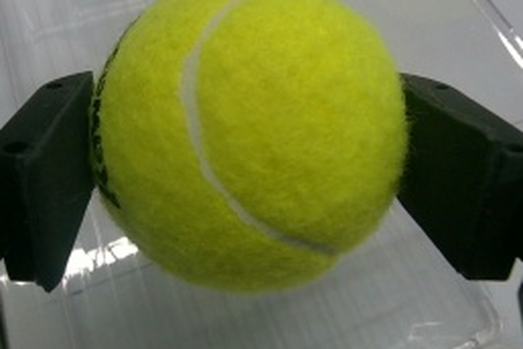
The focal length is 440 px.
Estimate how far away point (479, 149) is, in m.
0.08
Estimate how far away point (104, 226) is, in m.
0.17
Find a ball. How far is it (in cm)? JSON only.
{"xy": [254, 126], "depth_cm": 7.7}
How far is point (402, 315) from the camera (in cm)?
16.3
